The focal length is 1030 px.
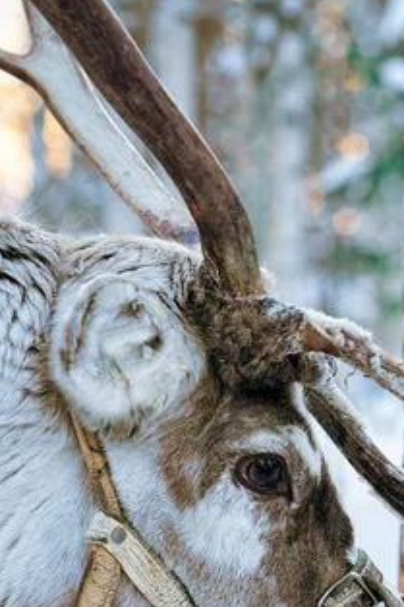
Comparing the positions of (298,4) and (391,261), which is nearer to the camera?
(298,4)

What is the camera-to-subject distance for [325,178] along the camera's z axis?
14216 mm

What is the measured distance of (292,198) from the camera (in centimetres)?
960

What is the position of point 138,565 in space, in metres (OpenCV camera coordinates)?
(-0.12, 0.50, 1.94)

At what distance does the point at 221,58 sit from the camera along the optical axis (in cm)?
1722

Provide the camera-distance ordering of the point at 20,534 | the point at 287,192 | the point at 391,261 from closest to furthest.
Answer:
the point at 20,534, the point at 287,192, the point at 391,261

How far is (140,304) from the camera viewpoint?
1875mm

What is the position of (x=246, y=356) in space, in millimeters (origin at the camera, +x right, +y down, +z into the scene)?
(86, 103, 2000)

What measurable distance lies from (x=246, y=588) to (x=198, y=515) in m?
0.18

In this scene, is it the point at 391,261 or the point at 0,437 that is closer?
the point at 0,437

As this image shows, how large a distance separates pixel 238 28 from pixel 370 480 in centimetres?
1553

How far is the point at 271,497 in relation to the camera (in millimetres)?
2015

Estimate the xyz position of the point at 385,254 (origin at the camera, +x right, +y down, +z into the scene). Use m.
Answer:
(2.68, -0.72, 15.05)

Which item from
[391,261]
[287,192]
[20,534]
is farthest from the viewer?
[391,261]

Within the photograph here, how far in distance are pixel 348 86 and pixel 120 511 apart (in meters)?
17.0

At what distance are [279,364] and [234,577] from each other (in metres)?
0.43

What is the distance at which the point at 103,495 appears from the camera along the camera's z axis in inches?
77.2

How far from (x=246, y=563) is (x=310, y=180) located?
49.6ft

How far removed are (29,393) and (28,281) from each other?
0.24m

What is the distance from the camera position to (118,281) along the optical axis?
187 cm

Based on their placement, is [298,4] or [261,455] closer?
[261,455]

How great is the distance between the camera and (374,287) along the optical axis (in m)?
17.1

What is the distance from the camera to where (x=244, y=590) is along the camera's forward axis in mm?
1989
